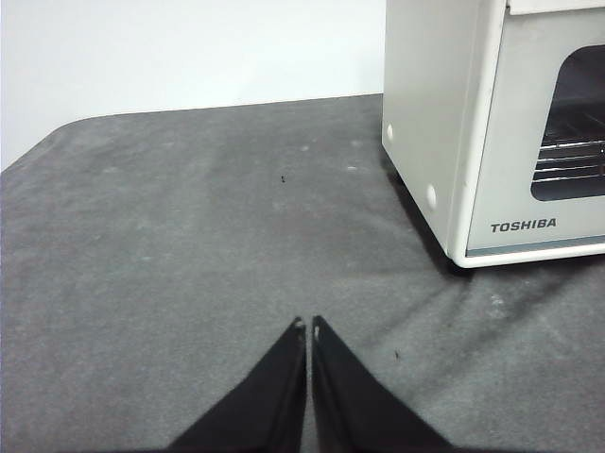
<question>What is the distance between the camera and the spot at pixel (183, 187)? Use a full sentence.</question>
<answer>From the viewpoint of this photo, the spot at pixel (183, 187) is 46 centimeters away.</answer>
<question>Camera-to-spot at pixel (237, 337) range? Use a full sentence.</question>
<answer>Seen from the camera, the spot at pixel (237, 337) lies at a depth of 27 centimeters.</answer>
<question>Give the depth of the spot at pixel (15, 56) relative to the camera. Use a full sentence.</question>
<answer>The z-distance from the camera to the spot at pixel (15, 56) is 61 centimeters.</answer>
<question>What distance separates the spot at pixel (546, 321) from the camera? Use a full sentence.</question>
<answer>The camera sees the spot at pixel (546, 321) at a depth of 27 centimeters.</answer>
